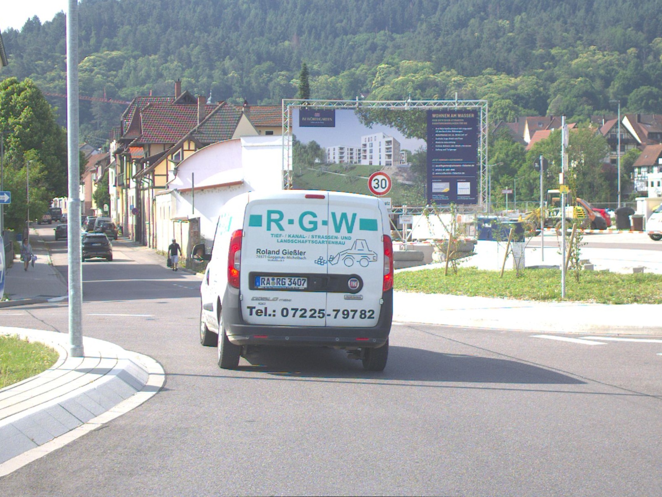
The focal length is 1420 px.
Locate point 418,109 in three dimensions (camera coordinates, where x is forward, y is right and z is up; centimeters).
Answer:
(4505, 278, 438)

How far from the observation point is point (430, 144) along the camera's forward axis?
4518 centimetres

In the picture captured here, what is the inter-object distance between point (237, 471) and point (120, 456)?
85 cm

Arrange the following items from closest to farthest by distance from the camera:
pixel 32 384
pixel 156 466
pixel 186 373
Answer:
pixel 156 466 → pixel 32 384 → pixel 186 373

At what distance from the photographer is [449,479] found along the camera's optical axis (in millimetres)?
8481

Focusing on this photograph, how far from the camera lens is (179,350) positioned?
1684 centimetres

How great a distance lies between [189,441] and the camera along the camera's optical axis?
978 cm

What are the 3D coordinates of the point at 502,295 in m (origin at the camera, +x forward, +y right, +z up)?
(26.12, 3.17, -0.87)

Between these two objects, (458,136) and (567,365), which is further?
(458,136)

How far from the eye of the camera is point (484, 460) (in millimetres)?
9165

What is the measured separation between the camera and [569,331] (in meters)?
20.8

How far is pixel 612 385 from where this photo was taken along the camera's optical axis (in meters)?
14.3

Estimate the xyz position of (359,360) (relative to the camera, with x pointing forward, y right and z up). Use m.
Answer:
(14.02, 0.28, -1.10)

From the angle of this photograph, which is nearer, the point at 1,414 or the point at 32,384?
the point at 1,414

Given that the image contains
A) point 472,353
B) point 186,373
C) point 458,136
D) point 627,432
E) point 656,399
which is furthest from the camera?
point 458,136

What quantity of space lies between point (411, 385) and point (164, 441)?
4.36 m

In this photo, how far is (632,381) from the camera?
14761mm

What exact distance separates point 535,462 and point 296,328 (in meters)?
4.89

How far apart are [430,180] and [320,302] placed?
31.6 metres

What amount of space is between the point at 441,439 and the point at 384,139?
115 ft

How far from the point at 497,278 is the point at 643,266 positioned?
391 cm

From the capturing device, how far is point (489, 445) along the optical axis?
9954mm

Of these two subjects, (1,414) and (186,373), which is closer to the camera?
(1,414)
